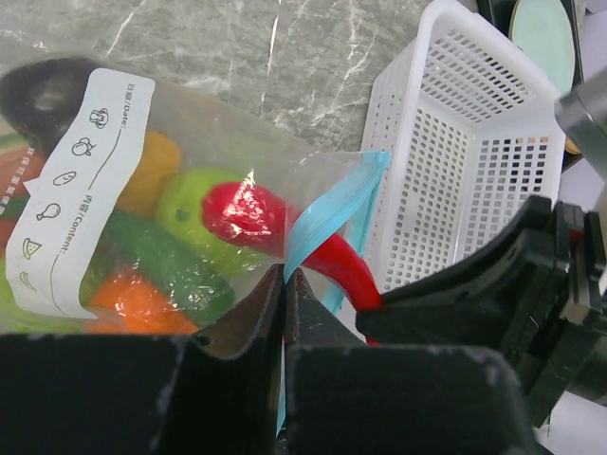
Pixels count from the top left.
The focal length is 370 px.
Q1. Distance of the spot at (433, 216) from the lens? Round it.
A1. The spot at (433, 216) sits about 0.47 meters away.

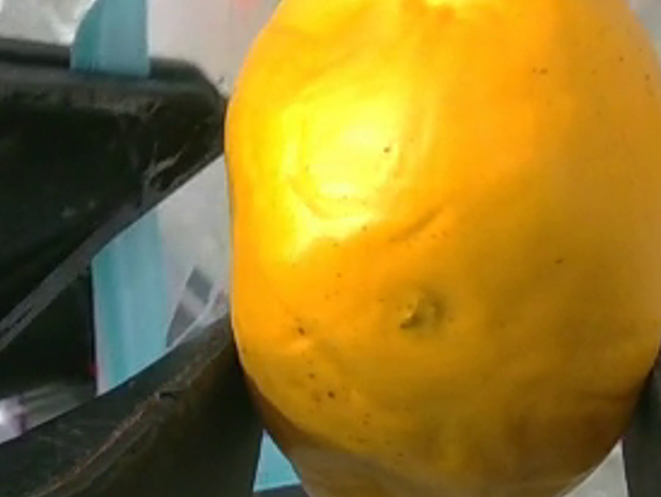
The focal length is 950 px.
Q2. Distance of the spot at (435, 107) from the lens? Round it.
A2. The spot at (435, 107) sits about 0.10 meters away.

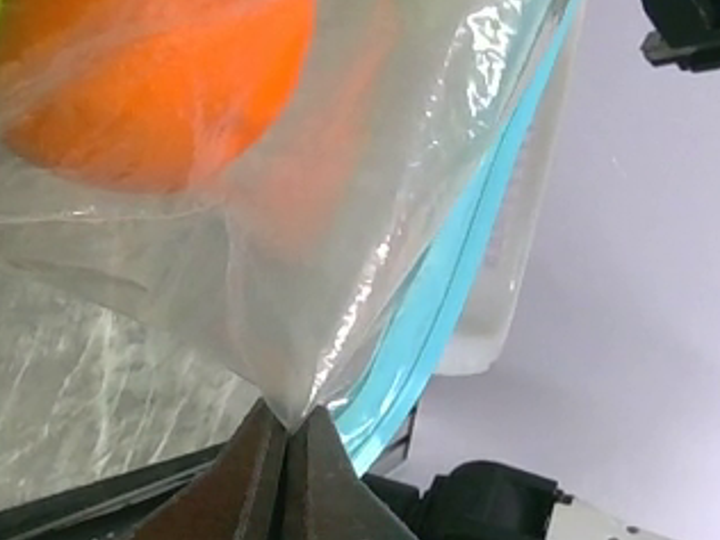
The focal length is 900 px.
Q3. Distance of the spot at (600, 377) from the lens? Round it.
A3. The spot at (600, 377) sits about 0.80 meters away.

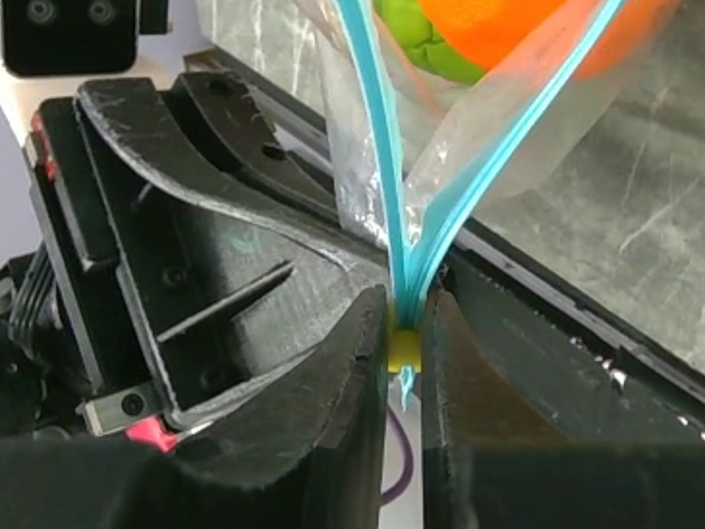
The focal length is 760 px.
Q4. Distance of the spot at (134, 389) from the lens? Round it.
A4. The spot at (134, 389) sits about 0.21 meters away.

